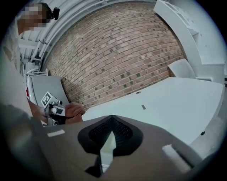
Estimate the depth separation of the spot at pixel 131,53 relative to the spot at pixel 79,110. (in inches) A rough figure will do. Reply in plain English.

14in.

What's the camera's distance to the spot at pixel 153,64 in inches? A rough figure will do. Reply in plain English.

21in.

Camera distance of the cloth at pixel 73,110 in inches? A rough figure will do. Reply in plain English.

The cloth at pixel 73,110 sits about 7in away.

